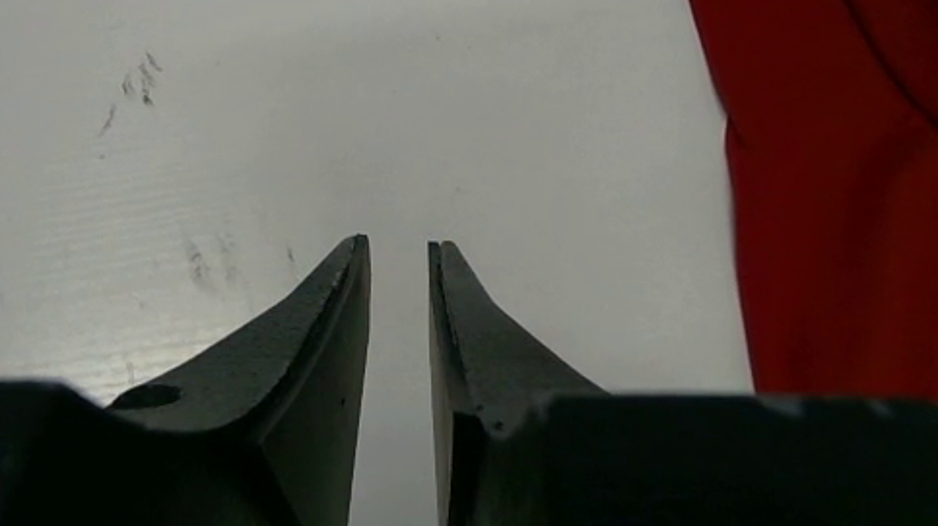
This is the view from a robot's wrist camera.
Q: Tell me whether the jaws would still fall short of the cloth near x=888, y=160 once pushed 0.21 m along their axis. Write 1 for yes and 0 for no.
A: 0
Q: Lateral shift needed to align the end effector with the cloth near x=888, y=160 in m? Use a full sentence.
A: The side offset from the fingertips to the cloth near x=888, y=160 works out to 0.229 m to the right.
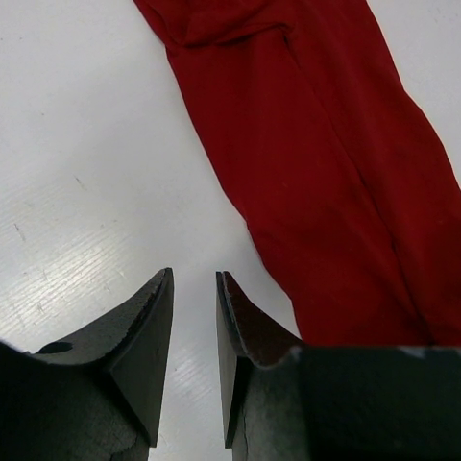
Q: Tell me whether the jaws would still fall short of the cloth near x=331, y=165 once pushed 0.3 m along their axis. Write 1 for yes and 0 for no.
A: 0
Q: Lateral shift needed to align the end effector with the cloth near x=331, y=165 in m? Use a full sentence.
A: The side offset from the fingertips to the cloth near x=331, y=165 works out to 0.118 m to the right.
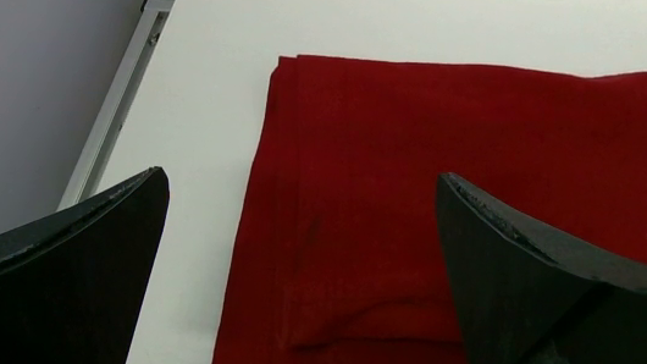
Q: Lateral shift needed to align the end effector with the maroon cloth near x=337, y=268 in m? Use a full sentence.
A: The side offset from the fingertips to the maroon cloth near x=337, y=268 works out to 0.014 m to the right.
